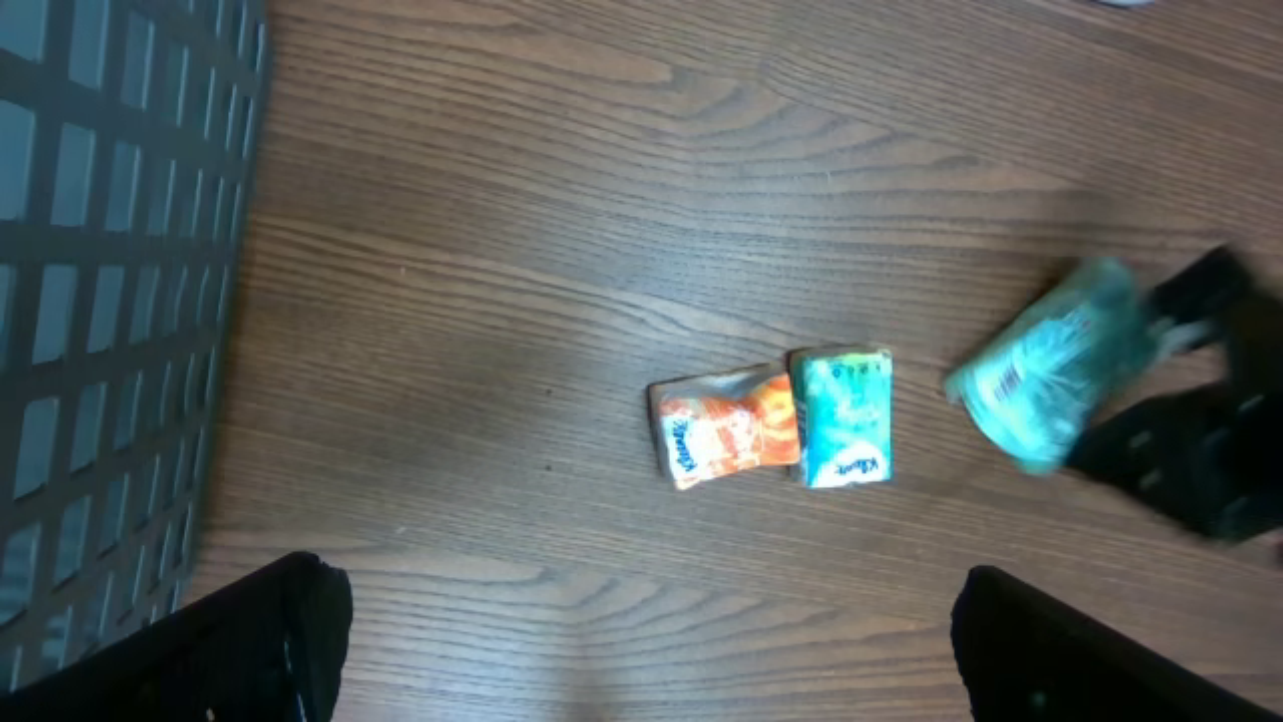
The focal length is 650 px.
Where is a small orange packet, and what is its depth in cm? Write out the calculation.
Position in the image: (724, 414)
Edges: (655, 439), (795, 411)
Size in the image = √((795 - 655)² + (439 - 411)²) = 143 px
Physical size ≈ 7.6 cm
Depth = focal length × physical size / size in the image = 650 × 7.6 / 143 = 34.5 cm
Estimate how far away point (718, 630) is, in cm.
39.0
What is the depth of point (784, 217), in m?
0.364
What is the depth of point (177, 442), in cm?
27.6
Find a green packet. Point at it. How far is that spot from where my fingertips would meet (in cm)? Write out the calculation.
Where the fingertips would meet: pixel (638, 594), depth ≈ 9.5 cm
Green packet: pixel (838, 374), depth ≈ 34.9 cm
Forward = object depth - fingertip depth = 34.9 - 9.5 = 25.4 cm
Right of the fingertips ≈ 10.5 cm
Down from the fingertips ≈ -2.8 cm
Straight-line distance = √(forward² + right² + down²) = √(25.4² + 10.5² + (-2.8)²) = 27.6 cm
